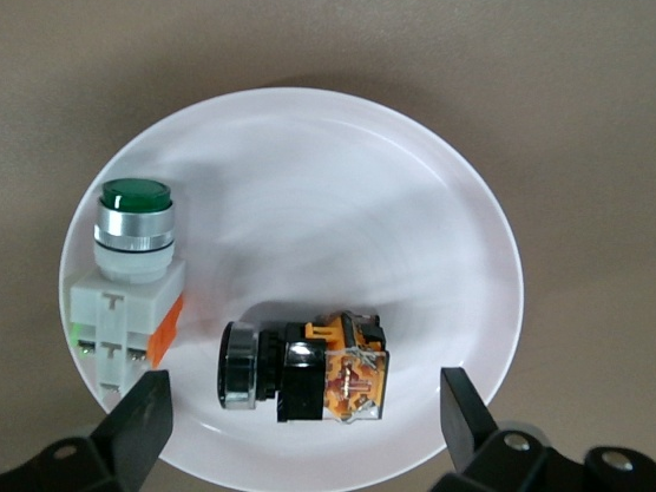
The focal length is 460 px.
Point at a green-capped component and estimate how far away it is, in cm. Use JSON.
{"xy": [126, 196], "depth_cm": 15.8}
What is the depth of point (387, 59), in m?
0.172
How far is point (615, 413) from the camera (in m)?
0.225
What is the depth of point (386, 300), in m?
0.201
